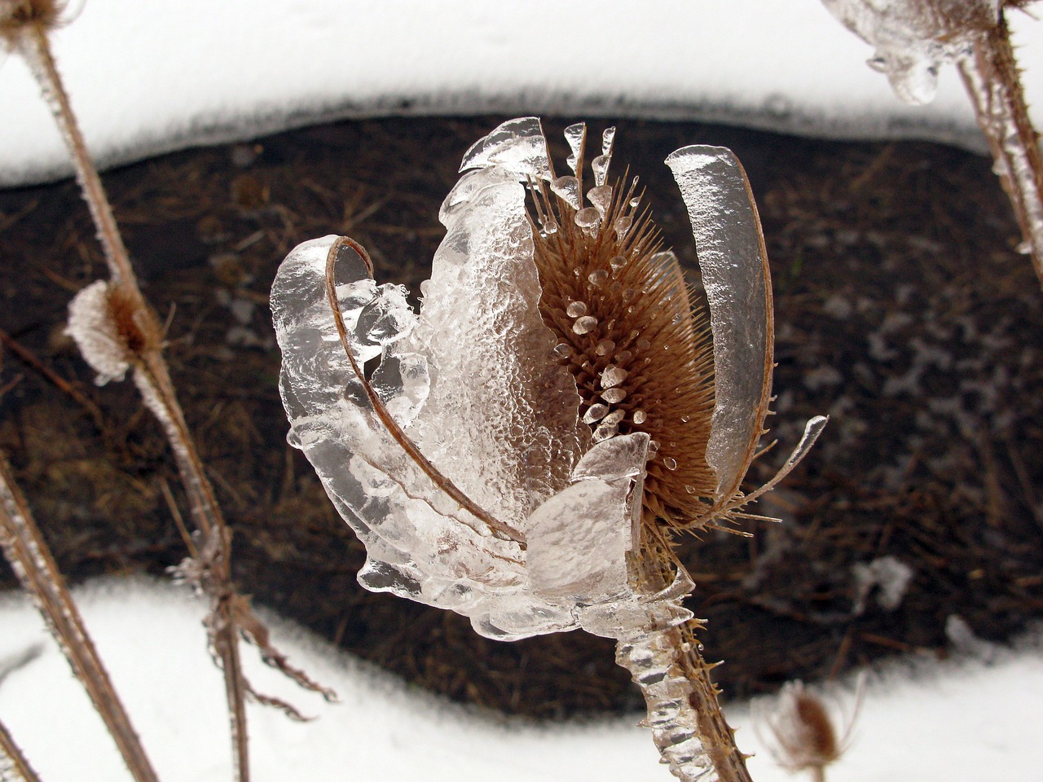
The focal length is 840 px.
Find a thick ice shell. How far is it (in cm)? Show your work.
Location: (463, 428)
Opposite edges: (334, 240), (563, 628)
Apparent size = sqrt((563 - 334)**2 + (628 - 240)**2) = 451 px
Physical size ~ 6.5 cm
Depth = focal length * physical size / apparent size = 840 * 6.5 / 451 = 12.1 cm
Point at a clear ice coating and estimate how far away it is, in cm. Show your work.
Location: (729, 302)
Opposite edges: (717, 149), (736, 490)
Apparent size = sqrt((736 - 717)**2 + (490 - 149)**2) = 342 px
Physical size ~ 4.8 cm
Depth = focal length * physical size / apparent size = 840 * 4.8 / 342 = 11.8 cm
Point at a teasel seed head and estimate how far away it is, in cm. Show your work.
Location: (629, 335)
Opposite edges: (566, 131), (695, 525)
Apparent size = sqrt((695 - 566)**2 + (525 - 131)**2) = 415 px
Physical size ~ 6.7 cm
Depth = focal length * physical size / apparent size = 840 * 6.7 / 415 = 13.6 cm
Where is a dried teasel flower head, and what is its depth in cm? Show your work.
Location: (534, 389)
Opposite edges: (358, 535), (755, 214)
Apparent size = sqrt((755 - 358)**2 + (535 - 214)**2) = 511 px
Physical size ~ 7.4 cm
Depth = focal length * physical size / apparent size = 840 * 7.4 / 511 = 12.2 cm
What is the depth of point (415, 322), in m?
0.123
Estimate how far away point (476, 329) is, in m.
0.120
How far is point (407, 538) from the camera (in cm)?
12.5
